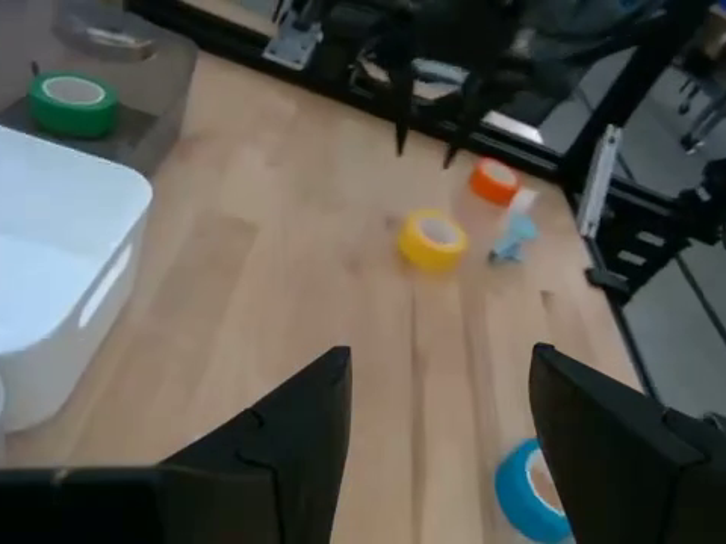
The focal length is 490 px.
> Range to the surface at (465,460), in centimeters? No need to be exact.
32
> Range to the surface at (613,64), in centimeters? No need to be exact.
61
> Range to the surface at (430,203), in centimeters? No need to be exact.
53
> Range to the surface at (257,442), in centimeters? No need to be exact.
7
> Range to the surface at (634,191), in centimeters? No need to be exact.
72
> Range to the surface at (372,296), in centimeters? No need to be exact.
40
